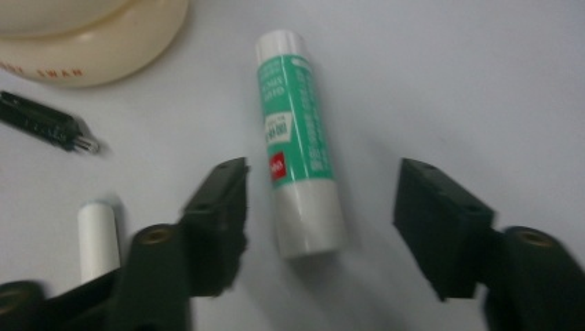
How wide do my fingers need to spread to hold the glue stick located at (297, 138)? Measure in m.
0.024
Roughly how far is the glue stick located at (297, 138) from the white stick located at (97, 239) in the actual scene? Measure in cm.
8.8
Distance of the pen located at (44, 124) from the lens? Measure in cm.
13.4
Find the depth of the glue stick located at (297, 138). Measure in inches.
4.5
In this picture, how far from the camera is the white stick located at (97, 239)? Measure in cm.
11.7
